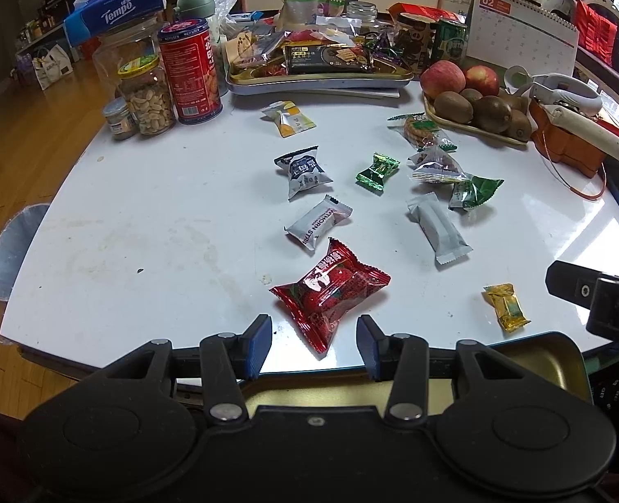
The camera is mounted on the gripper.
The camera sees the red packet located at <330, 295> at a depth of 0.229 meters.
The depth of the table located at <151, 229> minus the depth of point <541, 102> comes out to -0.076 meters.
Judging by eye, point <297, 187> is 0.321 meters from the camera.
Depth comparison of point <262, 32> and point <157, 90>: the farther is point <262, 32>.
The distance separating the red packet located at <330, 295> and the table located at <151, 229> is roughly 0.218 meters.
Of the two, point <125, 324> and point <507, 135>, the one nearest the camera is point <125, 324>.
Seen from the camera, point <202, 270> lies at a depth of 0.282 meters.
